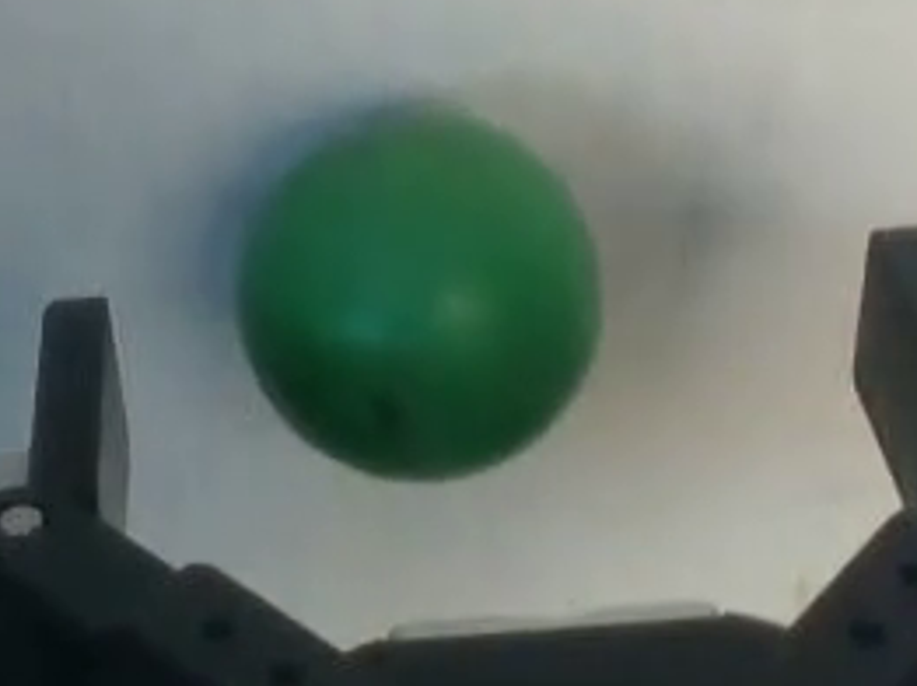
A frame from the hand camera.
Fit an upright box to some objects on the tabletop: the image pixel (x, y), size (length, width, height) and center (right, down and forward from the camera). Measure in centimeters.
- green ball: [418, 295], [4.0, 3.3, 4.0], [-0.6, -1.0, 25.8] cm

